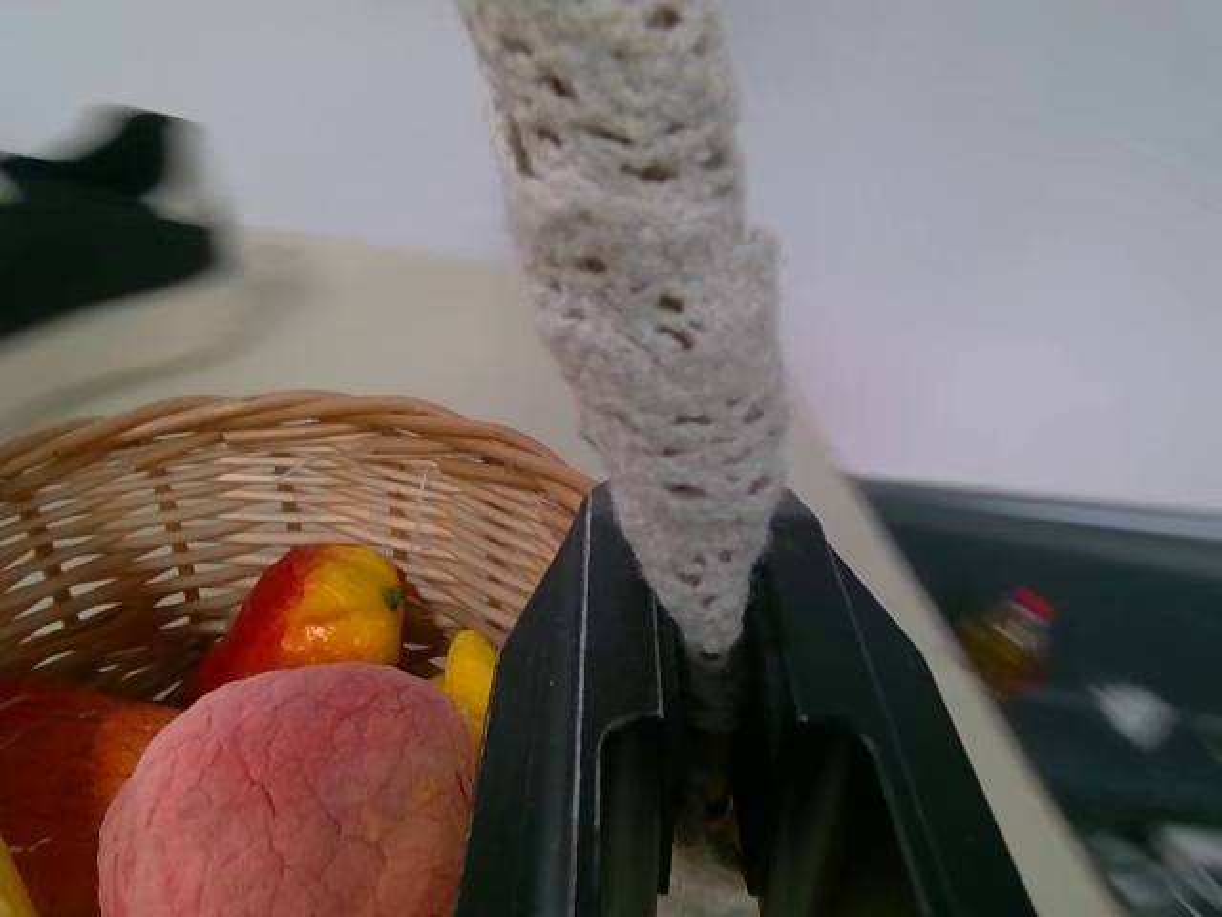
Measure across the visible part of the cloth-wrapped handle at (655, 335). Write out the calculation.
Real span ≈ 1.8 cm
Endpoints: (557, 360), (777, 305)
Apparent span = sqrt((777 - 557)^2 + (360 - 305)^2) = 227 px
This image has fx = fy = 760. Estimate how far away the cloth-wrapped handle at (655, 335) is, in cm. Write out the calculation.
Depth = focal length * real span / apparent span = 760 * 1.8 / 227 = 6.0 cm
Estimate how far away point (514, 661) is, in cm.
6.1
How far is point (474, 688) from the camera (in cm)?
19.5
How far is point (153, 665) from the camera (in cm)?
21.3
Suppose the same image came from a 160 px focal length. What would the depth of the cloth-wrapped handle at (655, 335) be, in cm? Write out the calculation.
Depth = focal length * real span / apparent span = 160 * 1.8 / 227 = 1.3 cm
